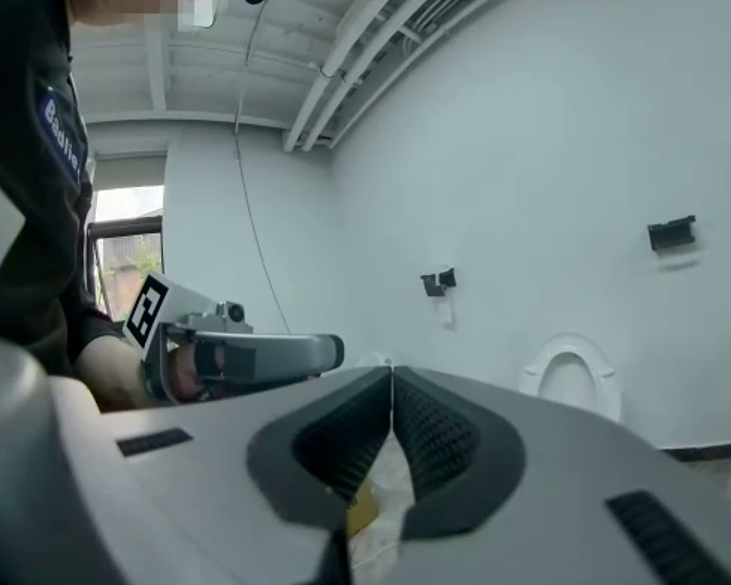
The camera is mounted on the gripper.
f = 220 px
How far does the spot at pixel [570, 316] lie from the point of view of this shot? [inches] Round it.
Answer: 30 in.
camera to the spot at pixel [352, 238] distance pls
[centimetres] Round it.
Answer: 204 cm.
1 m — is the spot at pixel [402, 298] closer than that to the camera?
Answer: Nope.
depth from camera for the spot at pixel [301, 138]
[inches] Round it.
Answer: 73 in.
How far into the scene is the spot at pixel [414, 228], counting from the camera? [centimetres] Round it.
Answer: 142 cm.
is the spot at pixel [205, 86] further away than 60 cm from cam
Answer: Yep.
